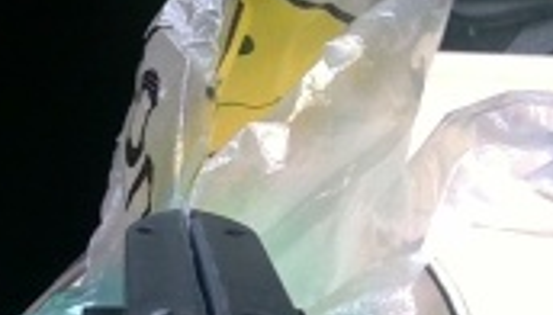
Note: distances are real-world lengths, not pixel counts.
- I'm wondering how far pixel 1,210 is from pixel 384,168.
- 0.995 meters.
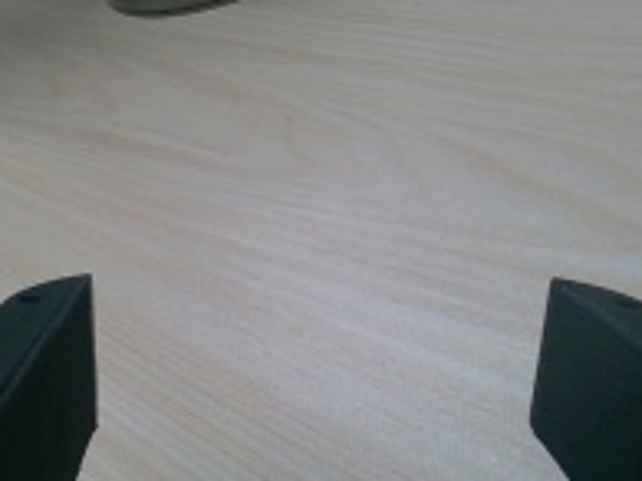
- I'm wondering how far pixel 423,367 is from pixel 146,169.
- 0.128 meters.
